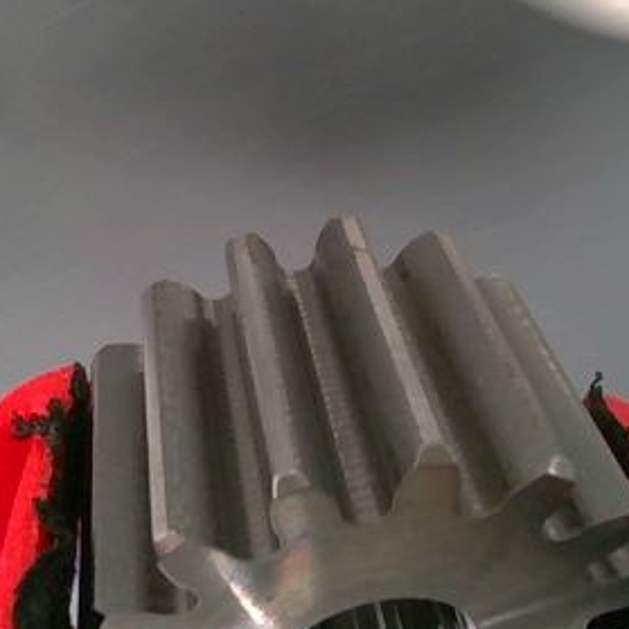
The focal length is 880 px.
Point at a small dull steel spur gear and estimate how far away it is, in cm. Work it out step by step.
Position in the image: (366, 512)
Edges: (93, 475), (623, 475)
Apparent size = 623 - 93 = 530 px
True size ~ 4.5 cm
Distance from the camera = focal length * true size / apparent size = 880 * 4.5 / 530 = 7.5 cm
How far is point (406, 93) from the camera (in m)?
0.176
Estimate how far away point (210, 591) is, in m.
0.069
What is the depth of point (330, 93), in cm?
17.5
